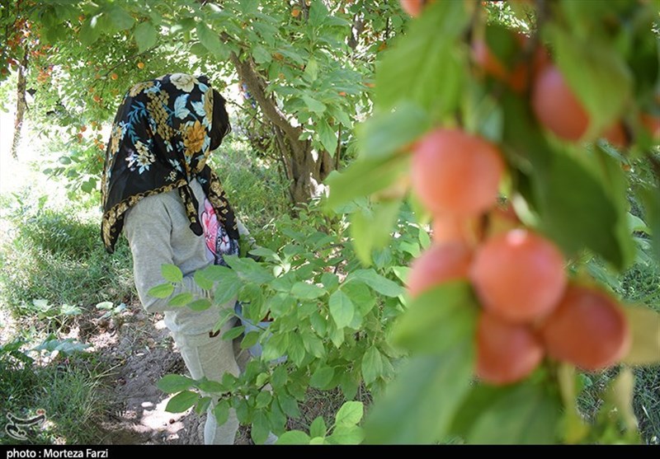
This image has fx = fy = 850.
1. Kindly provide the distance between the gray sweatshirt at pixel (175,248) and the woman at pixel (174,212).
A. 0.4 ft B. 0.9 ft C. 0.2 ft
A. 0.4 ft
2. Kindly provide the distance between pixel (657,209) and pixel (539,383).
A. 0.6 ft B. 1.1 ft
B. 1.1 ft
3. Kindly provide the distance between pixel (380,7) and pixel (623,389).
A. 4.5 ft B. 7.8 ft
B. 7.8 ft
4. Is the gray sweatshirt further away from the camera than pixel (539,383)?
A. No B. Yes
B. Yes
